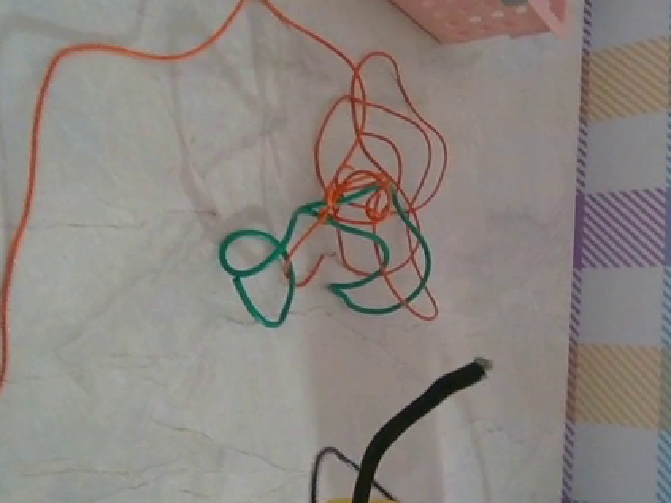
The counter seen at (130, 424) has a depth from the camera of 235 millimetres.
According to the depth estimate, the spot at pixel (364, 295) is 355 millimetres from the camera.
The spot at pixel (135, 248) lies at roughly 241 millimetres from the camera.
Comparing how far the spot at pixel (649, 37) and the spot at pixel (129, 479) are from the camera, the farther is the spot at pixel (649, 37).
